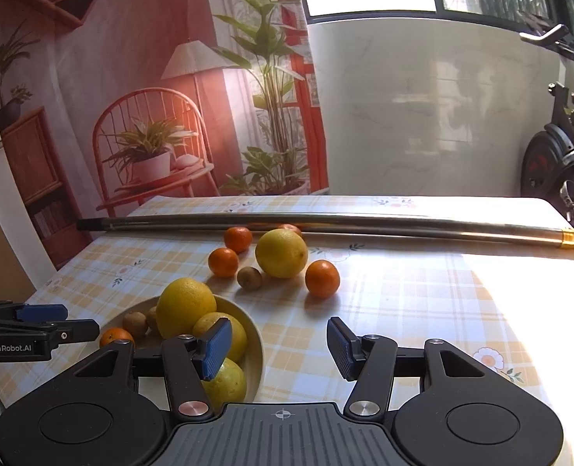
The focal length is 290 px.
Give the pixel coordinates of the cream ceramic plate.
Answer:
(256,353)

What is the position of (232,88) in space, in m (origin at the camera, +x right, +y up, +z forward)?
(-0.194, 0.531, 0.958)

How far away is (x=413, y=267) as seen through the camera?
30.7 centimetres

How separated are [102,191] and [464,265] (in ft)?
3.47

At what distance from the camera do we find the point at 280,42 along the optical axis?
957 mm

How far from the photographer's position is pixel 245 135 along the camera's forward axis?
105.5 cm

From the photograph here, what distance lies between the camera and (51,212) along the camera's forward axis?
78.8 centimetres

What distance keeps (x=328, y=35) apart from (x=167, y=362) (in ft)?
4.74

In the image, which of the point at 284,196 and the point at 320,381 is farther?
the point at 284,196

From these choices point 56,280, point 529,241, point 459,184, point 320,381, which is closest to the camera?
point 320,381

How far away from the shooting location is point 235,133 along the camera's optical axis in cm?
103.3

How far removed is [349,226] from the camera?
374mm

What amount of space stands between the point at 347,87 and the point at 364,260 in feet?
3.82

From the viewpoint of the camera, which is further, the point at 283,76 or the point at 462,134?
the point at 462,134

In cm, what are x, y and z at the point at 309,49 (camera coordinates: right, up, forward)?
(9.5, 75.7, 102.1)

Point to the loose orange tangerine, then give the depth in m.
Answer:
[322, 278], 0.280 m

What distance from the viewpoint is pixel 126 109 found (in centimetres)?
81.1

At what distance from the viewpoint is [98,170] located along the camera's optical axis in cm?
84.2

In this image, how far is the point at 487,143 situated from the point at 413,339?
1361 millimetres
